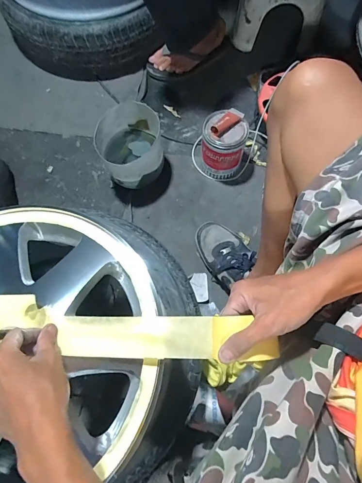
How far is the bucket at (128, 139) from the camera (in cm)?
76.2
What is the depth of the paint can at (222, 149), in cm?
77.1
